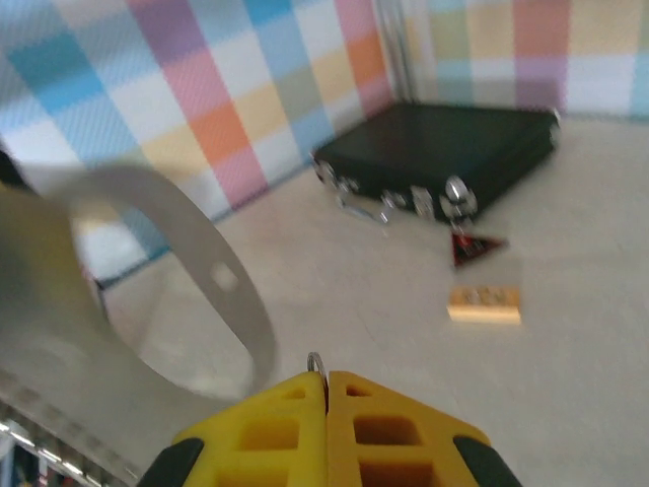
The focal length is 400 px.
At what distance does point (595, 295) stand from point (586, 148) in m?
0.274

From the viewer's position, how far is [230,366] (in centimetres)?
41.2

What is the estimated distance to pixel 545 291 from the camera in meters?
0.361

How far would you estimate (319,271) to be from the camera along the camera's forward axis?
0.492 m

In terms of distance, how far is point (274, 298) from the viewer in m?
0.478

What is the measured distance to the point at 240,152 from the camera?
2.429ft

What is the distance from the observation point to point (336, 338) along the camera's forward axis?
39.7 cm

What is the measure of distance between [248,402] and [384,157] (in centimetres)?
48.7

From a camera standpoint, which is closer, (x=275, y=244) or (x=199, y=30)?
(x=275, y=244)

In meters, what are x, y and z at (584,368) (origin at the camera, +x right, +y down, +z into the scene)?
(0.197, 0.092, 0.294)

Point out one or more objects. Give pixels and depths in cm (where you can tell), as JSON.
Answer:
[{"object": "black case", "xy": [446, 152], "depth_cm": 48.8}, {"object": "keyring", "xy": [315, 362]}]

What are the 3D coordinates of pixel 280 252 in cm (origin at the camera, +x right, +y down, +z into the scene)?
(-5.5, 1.0, 55.6)

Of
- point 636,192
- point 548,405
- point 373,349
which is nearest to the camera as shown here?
point 548,405

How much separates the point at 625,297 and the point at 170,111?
25.54 inches

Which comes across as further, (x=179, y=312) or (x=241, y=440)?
(x=179, y=312)

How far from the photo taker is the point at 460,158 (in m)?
0.466

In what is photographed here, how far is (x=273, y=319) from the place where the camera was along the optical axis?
0.450 meters

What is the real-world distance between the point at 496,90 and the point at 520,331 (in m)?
0.546
